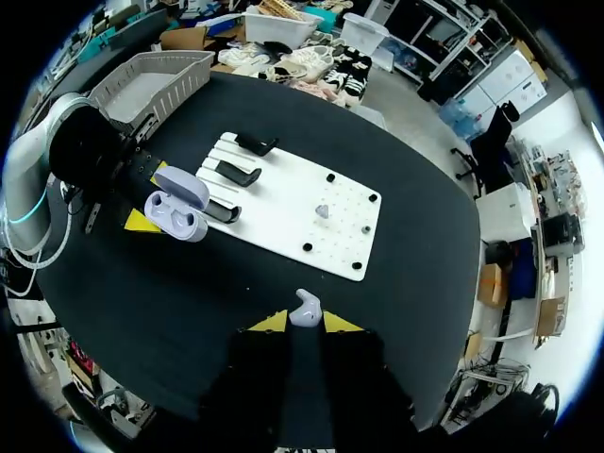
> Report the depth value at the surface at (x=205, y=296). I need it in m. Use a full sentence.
The surface at (x=205, y=296) is at a depth of 0.242 metres.
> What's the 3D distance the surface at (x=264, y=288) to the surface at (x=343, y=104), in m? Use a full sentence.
The surface at (x=343, y=104) lies at a distance from the surface at (x=264, y=288) of about 0.686 metres.
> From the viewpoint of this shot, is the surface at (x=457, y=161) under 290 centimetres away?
Yep.
